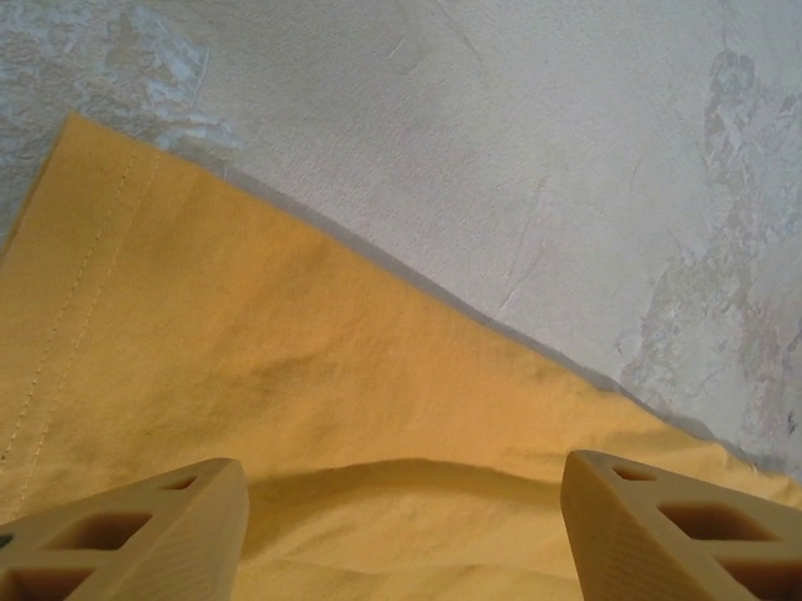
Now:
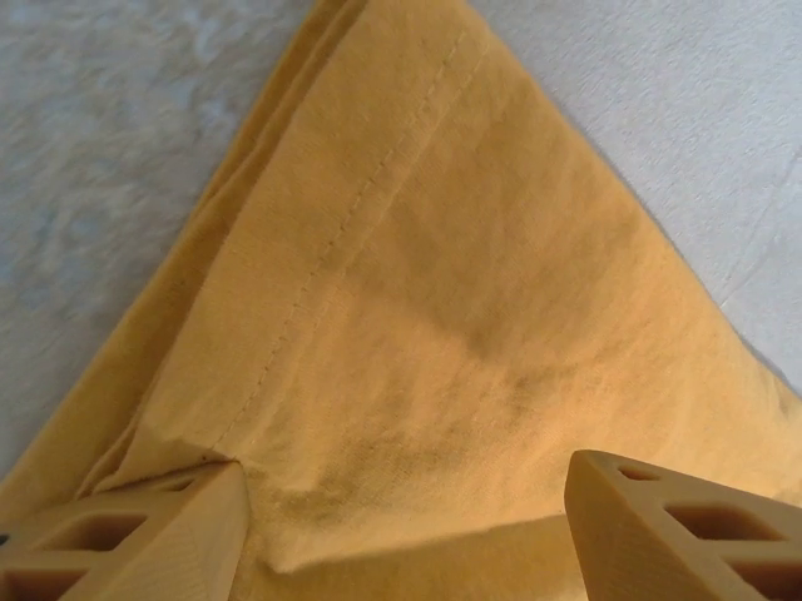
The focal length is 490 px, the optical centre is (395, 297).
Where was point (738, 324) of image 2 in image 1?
[531, 307]
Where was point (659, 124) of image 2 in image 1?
[414, 176]
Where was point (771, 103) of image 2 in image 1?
[502, 155]
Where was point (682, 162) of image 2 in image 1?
[441, 198]
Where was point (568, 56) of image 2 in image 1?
[333, 144]
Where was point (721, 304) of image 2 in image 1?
[509, 293]
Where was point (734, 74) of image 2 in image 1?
[466, 140]
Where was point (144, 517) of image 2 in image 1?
on the gripper
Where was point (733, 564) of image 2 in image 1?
on the gripper
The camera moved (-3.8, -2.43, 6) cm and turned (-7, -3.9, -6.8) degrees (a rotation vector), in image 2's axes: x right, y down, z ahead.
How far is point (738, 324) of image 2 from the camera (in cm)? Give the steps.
Same point in image 1: (531, 307)
Lens distortion: small
With the camera's turn undone = (531, 307) rotated by (7, 3.9, 6.8) degrees = (569, 265)
Disparity in x = 569 - 738 = -169 px
Pixels from centre = 569 - 395 = 174 px
Depth = (focal length × move right - pixels from centre × move ahead) / disparity = (490 × (-3.8) - 174 × 6) / (-169) = (-1862 - 1044) / (-169) = -2906 / (-169) = 17.2 cm
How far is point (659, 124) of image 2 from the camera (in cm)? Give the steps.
Same point in image 1: (414, 176)
Lens distortion: small
With the camera's turn undone = (414, 176) rotated by (7, 3.9, 6.8) degrees = (467, 115)
Disparity in x = 467 - 659 = -192 px
Pixels from centre = 467 - 395 = 72 px
Depth = (focal length × move right - pixels from centre × move ahead) / disparity = (490 × (-3.8) - 72 × 6) / (-192) = (-1862 - 432) / (-192) = -2294 / (-192) = 11.9 cm
